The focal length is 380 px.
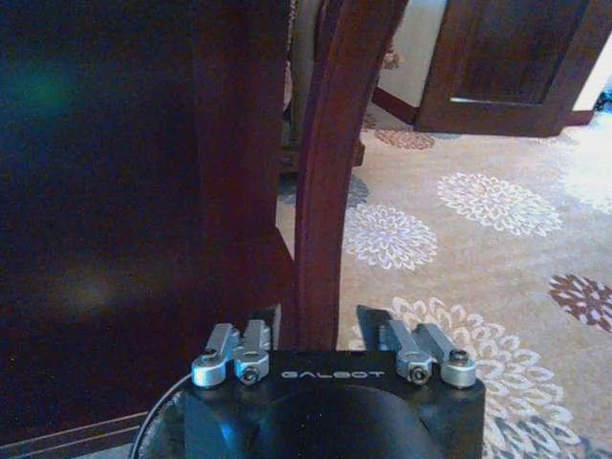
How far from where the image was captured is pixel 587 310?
0.946m

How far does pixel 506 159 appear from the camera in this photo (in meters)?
1.736

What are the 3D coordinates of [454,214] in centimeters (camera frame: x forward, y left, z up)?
(127.0, -51.8, 5.8)

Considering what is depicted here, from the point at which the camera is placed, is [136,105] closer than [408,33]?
Yes

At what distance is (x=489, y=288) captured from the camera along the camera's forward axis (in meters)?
0.979

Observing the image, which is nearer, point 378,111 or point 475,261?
point 475,261

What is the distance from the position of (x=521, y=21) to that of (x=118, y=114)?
1.885 meters

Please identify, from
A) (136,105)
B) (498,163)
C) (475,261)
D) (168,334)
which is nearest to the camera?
(136,105)

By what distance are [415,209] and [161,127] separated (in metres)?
0.911

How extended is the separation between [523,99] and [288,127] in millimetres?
1445

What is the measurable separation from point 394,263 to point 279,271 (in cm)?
34.9

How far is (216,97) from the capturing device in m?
0.705

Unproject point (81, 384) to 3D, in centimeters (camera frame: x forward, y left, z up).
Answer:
(61.0, 36.4, -25.3)

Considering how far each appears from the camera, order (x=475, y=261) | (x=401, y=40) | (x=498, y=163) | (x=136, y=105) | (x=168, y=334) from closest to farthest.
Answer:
(x=136, y=105) < (x=168, y=334) < (x=475, y=261) < (x=498, y=163) < (x=401, y=40)

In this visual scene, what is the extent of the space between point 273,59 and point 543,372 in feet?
2.780

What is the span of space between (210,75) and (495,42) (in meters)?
1.613

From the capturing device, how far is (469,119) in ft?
6.288

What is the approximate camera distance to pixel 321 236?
53.6 centimetres

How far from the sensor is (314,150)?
45.3cm

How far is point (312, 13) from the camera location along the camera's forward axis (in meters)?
0.934

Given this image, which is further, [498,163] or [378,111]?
[378,111]

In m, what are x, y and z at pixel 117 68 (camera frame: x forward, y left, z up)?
(0.513, 0.257, 0.227)

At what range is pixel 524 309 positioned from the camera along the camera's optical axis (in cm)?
92.5
